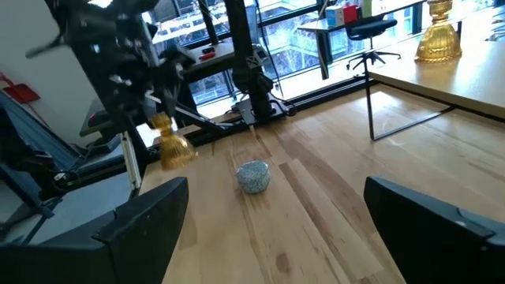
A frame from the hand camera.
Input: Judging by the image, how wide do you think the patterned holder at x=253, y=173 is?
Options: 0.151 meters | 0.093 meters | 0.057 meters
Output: 0.057 meters
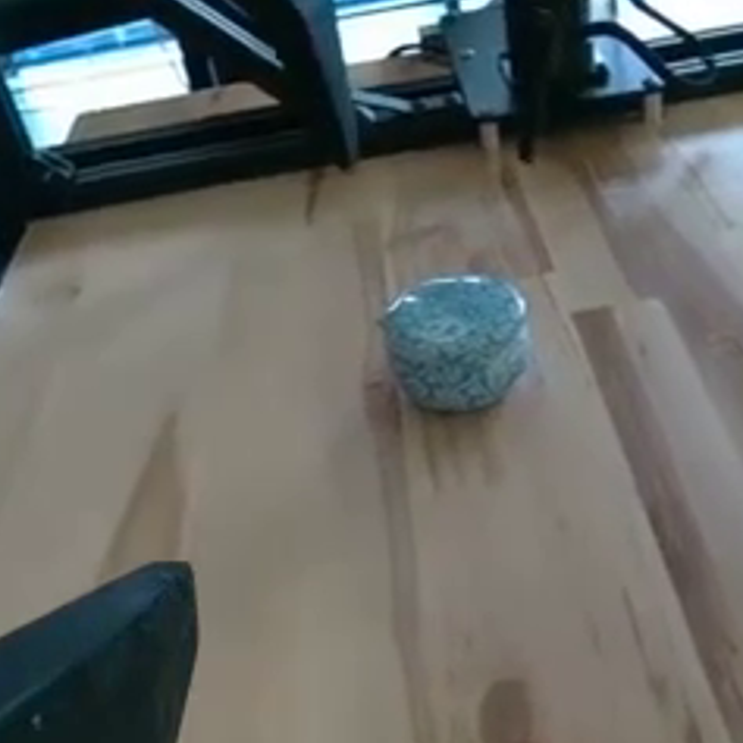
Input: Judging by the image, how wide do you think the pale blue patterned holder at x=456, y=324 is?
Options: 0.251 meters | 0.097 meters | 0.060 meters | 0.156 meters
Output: 0.060 meters
